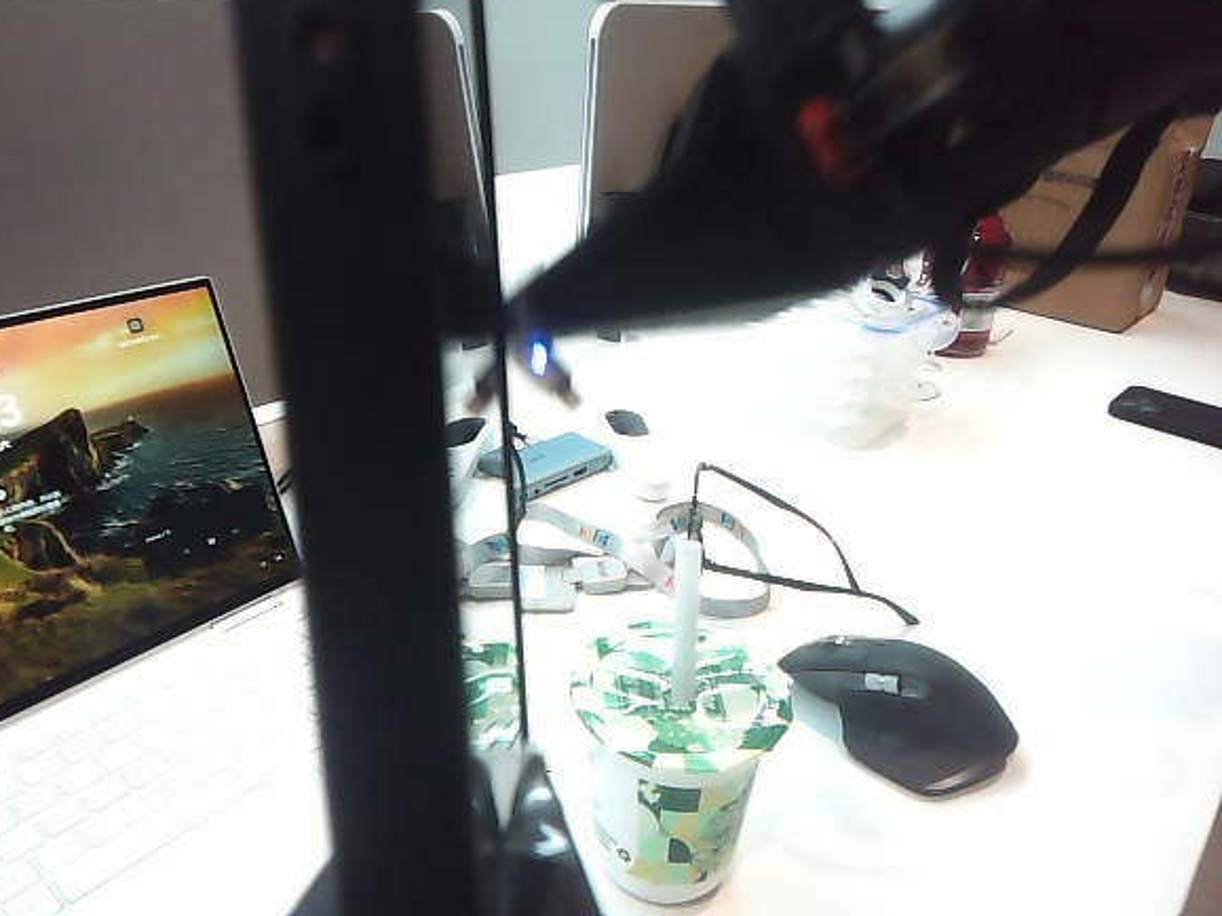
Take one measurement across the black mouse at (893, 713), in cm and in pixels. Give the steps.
Real span ≈ 7.1 cm
Edges: (851, 756), (948, 659)
Apparent span = √((948 - 851)² + (756 - 659)²) = 137 px
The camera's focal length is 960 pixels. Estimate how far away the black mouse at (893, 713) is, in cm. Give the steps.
Distance = focal length · real span / apparent span = 960 · 7.1 / 137 = 49.8 cm
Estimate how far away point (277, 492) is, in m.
0.60
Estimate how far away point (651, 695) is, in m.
0.39
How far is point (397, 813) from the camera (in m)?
0.07
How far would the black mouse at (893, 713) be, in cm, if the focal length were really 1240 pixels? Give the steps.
Distance = focal length · real span / apparent span = 1240 · 7.1 / 137 = 64.3 cm
